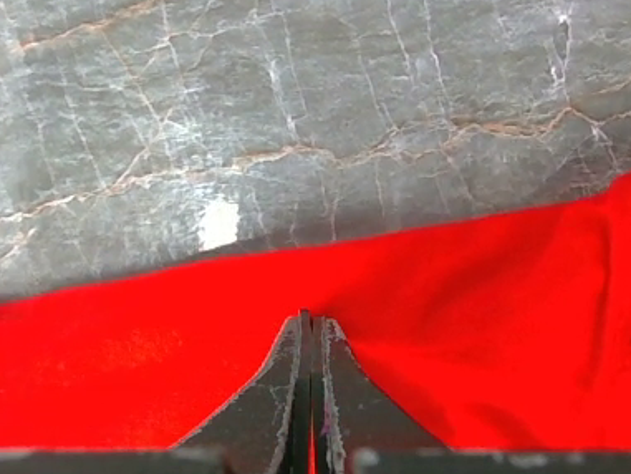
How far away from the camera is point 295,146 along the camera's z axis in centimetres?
18.7

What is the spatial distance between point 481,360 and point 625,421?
0.041 m

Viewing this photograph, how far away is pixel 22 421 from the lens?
0.214 metres

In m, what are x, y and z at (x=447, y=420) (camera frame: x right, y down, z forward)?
(0.038, 0.052, 0.184)

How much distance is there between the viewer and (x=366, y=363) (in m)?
0.186

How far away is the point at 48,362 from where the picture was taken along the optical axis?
21.0 centimetres

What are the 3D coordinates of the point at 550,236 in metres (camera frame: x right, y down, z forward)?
(0.063, 0.000, 0.174)

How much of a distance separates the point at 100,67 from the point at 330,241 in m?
0.087

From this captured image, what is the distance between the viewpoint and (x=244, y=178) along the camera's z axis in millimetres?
192

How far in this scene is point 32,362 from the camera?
21.1 cm

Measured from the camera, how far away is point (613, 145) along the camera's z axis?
17.1 centimetres

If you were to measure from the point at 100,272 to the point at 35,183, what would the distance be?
0.035 m

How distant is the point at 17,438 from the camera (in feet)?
0.705

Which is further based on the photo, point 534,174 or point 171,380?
point 171,380

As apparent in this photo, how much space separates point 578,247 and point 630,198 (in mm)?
18

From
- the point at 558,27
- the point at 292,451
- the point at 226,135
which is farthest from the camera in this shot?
the point at 226,135

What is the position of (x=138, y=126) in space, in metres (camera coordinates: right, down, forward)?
(-0.053, -0.033, 0.195)

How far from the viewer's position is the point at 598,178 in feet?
0.567

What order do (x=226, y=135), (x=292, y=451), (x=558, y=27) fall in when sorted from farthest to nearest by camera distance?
(x=226, y=135) > (x=558, y=27) > (x=292, y=451)

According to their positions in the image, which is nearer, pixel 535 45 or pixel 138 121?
pixel 535 45

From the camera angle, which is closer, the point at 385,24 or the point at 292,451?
the point at 292,451

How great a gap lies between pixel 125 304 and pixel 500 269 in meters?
0.114
